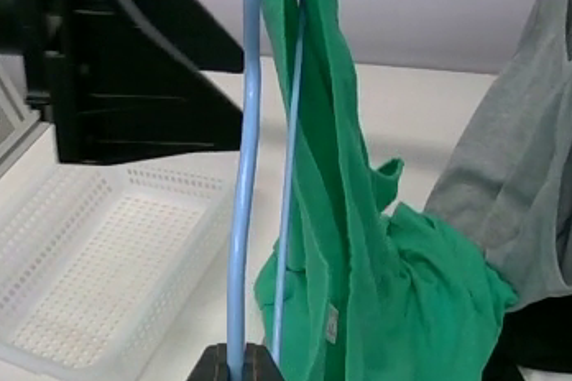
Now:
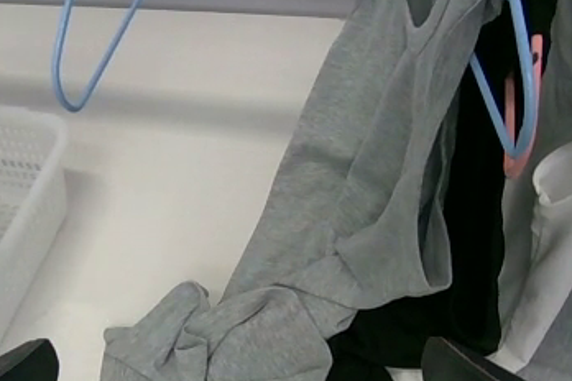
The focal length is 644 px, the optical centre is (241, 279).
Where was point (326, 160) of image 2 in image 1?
[478, 182]
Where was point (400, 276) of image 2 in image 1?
[541, 275]
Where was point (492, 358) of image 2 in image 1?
out of view
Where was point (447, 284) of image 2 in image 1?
out of view
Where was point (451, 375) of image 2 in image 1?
on the gripper
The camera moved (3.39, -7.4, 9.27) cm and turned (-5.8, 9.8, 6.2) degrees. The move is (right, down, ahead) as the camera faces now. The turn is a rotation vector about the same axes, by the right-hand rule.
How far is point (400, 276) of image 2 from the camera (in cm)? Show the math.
Same point in image 1: (541, 275)
Lens distortion: small
Corrected for the turn = (541, 275) rotated by (5.8, -9.8, -6.2) degrees = (412, 187)
Parallax in y = 187 − 276 = -89 px
Pixels from centre = 187 − 279 = -92 px
Depth = (focal length × move down − pixels from centre × move ahead) ÷ parallax = (644 × (-7.4) − (-92) × 9.27) ÷ (-89) = (-4765.6 − (-852.84)) ÷ (-89) = -3912.76 ÷ (-89) = 44.0 cm
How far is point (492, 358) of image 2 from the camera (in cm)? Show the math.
Same point in image 1: out of view, so can't triangulate
Depth ≈ 49.4 cm
